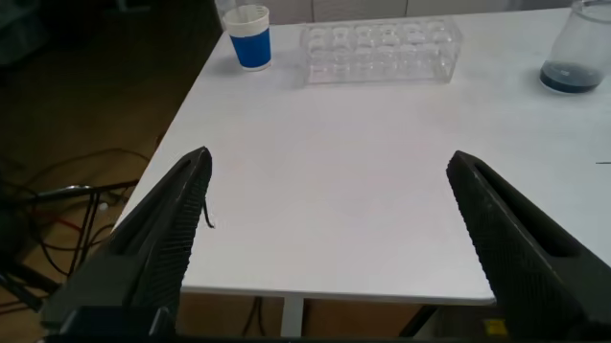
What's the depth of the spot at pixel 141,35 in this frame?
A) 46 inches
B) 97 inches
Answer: B
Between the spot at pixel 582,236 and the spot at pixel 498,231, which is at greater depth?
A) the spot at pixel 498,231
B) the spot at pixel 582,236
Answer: B
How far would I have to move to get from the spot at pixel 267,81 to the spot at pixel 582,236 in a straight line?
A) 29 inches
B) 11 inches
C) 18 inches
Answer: C
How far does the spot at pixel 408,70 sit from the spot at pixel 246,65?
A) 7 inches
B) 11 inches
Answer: B
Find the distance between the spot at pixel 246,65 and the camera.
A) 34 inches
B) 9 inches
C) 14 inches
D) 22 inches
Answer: D
